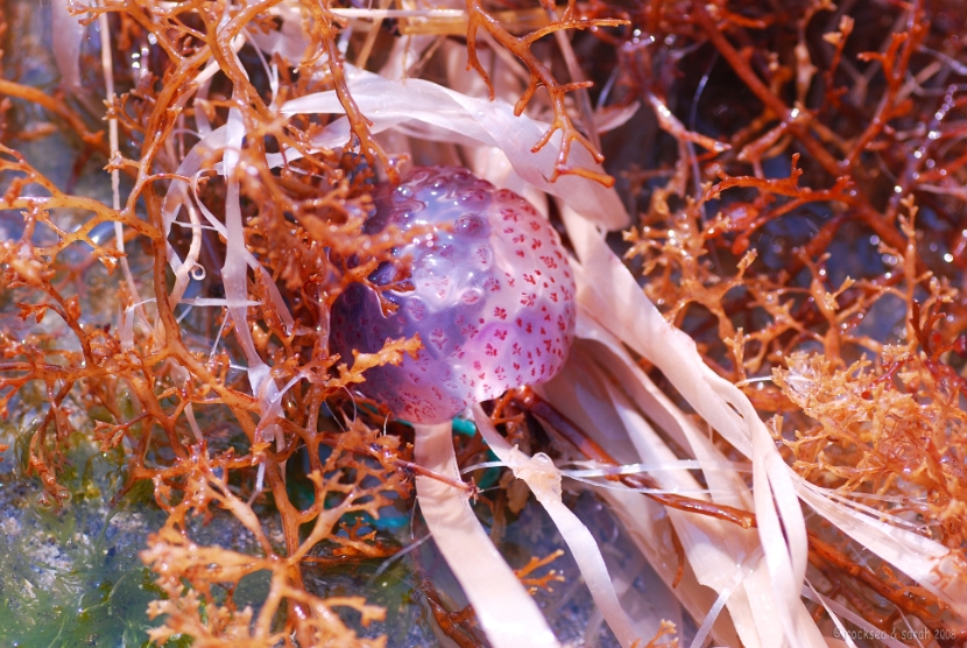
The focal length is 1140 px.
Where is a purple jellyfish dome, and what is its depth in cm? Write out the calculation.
Position in the image: (461, 297)
Edge pixels: (420, 421), (494, 188)
Size in pixels = √((494 − 420)² + (421 − 188)²) = 244 px
Actual size ≈ 5.2 cm
Depth = focal length × actual size ÷ size in pixels = 1140 × 5.2 ÷ 244 = 24.3 cm
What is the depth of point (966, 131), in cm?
30.2
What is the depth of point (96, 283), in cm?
27.3
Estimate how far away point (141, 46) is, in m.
0.282
